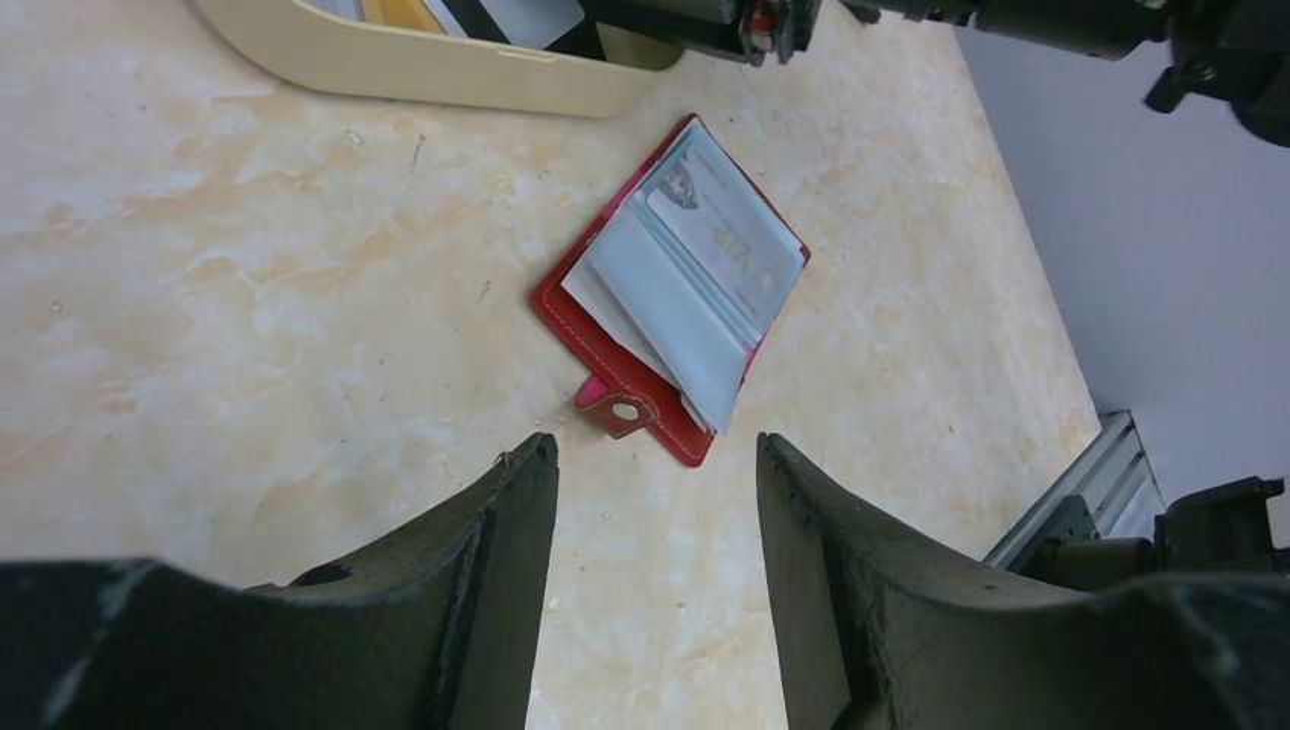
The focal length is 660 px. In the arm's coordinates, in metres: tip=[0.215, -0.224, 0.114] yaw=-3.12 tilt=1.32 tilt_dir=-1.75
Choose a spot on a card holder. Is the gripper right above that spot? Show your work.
Card holder: pixel (670, 289)
Where the gripper would land: (478, 510)
Gap right in the image ≈ 0.072 m
Gap up in the image ≈ 0.102 m
Image right, in the arm's axes = (cos(yaw), sin(yaw)) = (cos(-3.12), sin(-3.12)) = (-1.000, -0.022)
Image up, in the arm's axes = (-sin(yaw), cos(yaw)) = (0.022, -1.000)
Move = gap right * image right + gap up * image up = 0.072 * (-1.000, -0.022) + 0.102 * (0.022, -1.000) = (-0.070, -0.104) m
Goal = tip + move = (0.215, -0.224) + (-0.070, -0.104) = (0.145, -0.328) m
Length of the move = sqrt((-0.070)^2 + (-0.104)^2) = 0.125 m
Lined up (within 0.02 m)? 0.125 >= 0.02, so no
